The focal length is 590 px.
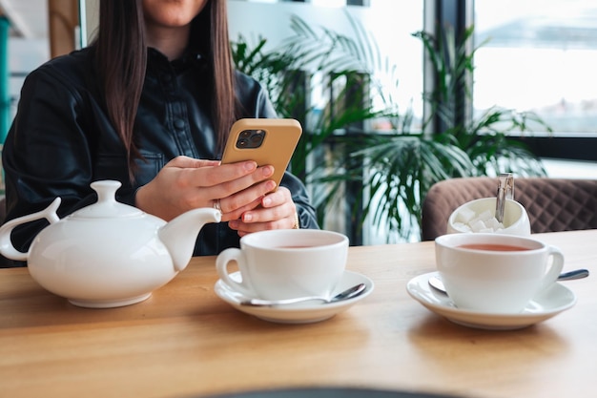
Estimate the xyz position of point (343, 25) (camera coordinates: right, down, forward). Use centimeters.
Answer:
(21, -81, 274)

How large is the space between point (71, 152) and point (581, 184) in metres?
1.28

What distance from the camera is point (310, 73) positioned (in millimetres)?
2646

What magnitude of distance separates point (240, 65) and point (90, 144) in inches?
43.7

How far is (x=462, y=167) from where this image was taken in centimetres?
213

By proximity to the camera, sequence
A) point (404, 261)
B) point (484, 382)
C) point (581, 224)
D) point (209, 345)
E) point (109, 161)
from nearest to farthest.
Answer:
point (484, 382)
point (209, 345)
point (404, 261)
point (109, 161)
point (581, 224)

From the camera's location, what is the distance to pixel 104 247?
0.65 m

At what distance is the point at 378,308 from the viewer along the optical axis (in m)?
0.69

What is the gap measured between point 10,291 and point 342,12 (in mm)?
2275

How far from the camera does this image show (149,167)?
1.32 metres

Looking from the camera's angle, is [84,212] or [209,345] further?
[84,212]

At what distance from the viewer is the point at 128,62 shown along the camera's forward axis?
1.29m

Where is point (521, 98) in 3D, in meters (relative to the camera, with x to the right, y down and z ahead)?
(0.96, -0.43, 2.54)

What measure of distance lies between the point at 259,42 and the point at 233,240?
1.29 meters

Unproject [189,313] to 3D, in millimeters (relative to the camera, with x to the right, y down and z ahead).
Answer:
(-123, 128, 663)

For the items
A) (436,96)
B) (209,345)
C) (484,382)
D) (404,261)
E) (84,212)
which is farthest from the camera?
(436,96)

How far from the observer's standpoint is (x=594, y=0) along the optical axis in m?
2.17

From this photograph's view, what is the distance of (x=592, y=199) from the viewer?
5.12 ft

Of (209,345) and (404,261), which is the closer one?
(209,345)

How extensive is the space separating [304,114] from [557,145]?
1008 mm

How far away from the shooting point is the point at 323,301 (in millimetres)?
642

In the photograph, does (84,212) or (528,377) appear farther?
(84,212)

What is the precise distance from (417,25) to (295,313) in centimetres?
267
